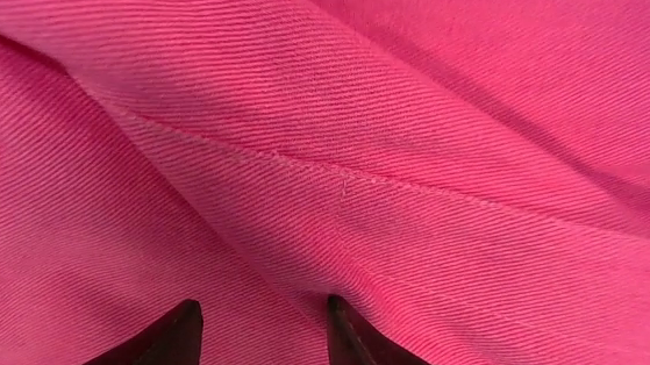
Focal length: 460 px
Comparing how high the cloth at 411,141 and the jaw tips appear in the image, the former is higher.
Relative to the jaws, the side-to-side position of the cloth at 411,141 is 4.4 cm right.
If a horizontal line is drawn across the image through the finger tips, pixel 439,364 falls below it.
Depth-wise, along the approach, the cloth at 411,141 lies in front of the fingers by 2.9 cm.
